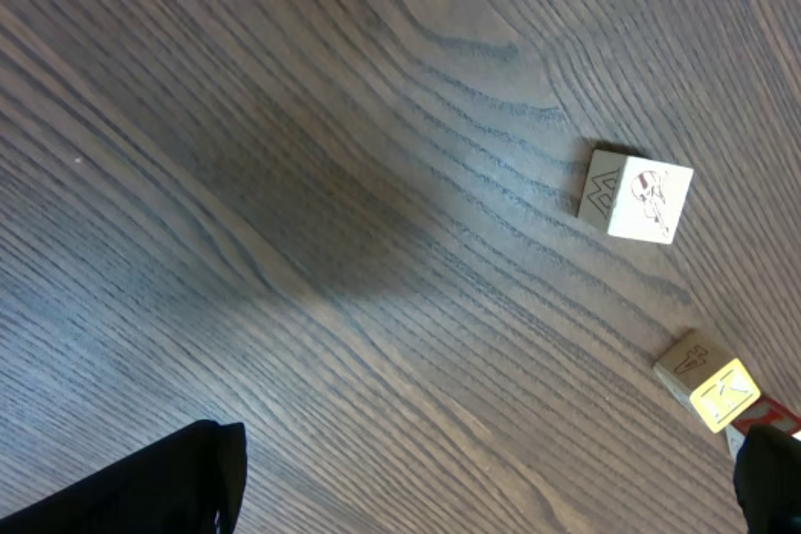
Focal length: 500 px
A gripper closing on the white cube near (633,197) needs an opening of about 38 millimeters.
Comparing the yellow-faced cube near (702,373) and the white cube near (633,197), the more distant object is the yellow-faced cube.
